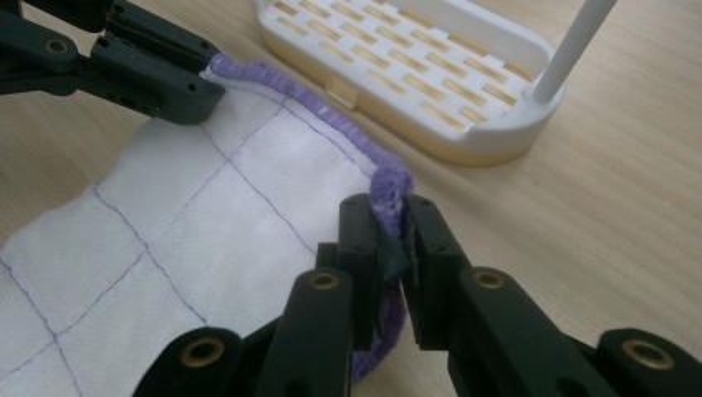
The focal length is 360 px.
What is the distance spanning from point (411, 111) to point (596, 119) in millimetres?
89

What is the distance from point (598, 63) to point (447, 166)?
101 mm

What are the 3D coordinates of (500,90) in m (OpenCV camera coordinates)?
(0.068, -0.049, 0.162)

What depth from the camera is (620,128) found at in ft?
0.539

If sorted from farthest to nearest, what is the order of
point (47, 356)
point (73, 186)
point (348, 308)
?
point (73, 186)
point (47, 356)
point (348, 308)

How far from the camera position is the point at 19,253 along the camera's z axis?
0.142 m

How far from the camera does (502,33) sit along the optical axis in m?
0.165

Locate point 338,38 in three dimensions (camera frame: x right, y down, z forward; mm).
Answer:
(-6, -82, 183)

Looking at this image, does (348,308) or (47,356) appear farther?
(47,356)

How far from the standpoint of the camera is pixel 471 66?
6.68 inches

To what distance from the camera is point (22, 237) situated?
0.148 m

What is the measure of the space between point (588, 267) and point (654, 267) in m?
0.024

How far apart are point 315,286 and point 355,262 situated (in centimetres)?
1.1

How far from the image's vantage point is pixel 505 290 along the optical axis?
0.065 metres

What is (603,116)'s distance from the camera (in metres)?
0.168

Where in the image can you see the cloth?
(166, 230)

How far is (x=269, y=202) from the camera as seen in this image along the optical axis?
0.122 metres

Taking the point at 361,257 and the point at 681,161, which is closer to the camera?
the point at 361,257
